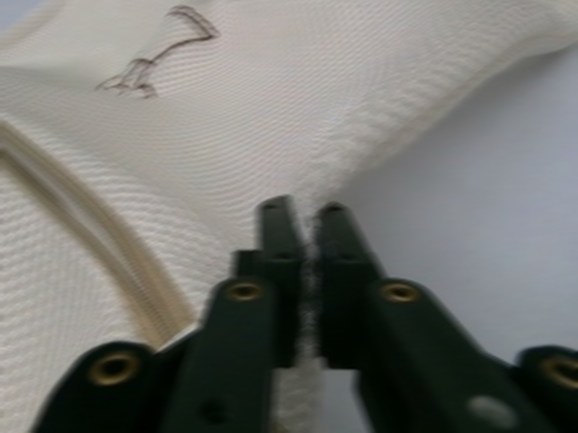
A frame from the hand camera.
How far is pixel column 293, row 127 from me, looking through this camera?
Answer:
Maybe 19.1cm.
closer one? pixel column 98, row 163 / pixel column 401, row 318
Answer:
Pixel column 401, row 318 is nearer the lens.
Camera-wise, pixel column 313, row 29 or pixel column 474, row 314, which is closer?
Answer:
It looks like pixel column 474, row 314 is nearer.
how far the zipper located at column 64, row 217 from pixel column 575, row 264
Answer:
~18.2cm
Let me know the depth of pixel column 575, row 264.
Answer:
About 14.1cm.
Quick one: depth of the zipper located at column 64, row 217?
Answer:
The camera is 13.9cm from the zipper located at column 64, row 217.
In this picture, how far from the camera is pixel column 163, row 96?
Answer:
Somewhere near 22.3cm.
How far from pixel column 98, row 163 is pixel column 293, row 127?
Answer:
Somewhere around 9.3cm.
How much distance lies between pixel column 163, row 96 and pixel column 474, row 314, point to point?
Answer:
Looks like 19.1cm.
